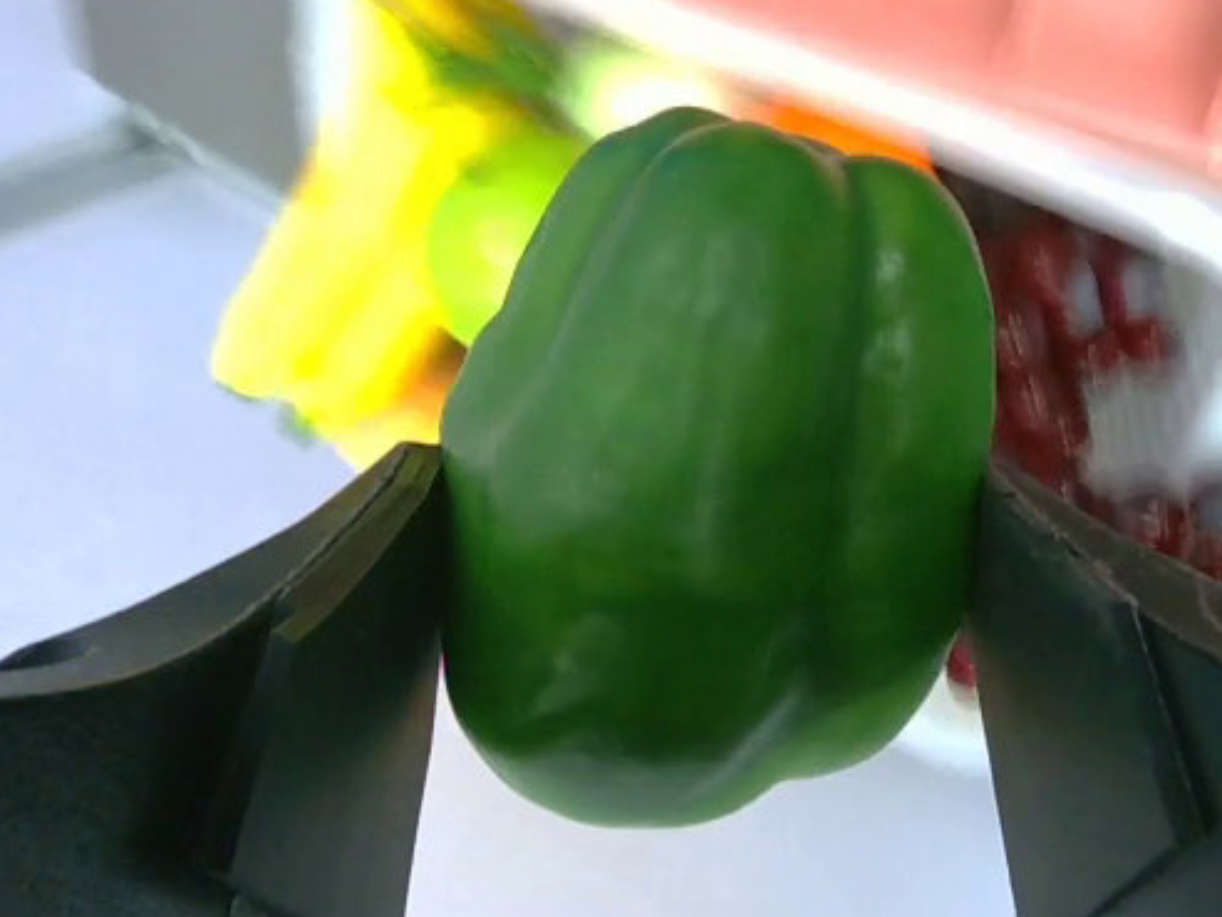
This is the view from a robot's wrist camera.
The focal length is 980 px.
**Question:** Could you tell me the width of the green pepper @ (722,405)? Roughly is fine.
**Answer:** 3 in

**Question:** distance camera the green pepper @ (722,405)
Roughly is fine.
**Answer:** 4 in

